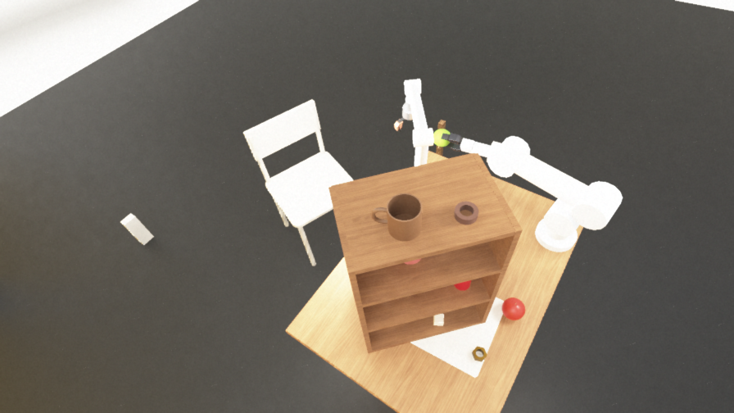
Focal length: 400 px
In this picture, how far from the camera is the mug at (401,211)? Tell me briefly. 0.9 metres or so.
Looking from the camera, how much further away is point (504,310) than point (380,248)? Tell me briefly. Estimated 0.4 metres.
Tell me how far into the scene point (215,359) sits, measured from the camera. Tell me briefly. I'd say 2.2 metres.
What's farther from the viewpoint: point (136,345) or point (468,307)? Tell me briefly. Point (136,345).
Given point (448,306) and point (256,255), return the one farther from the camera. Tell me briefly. Point (256,255) is deeper.
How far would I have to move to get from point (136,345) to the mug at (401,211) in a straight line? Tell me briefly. That's roughly 2.1 metres.
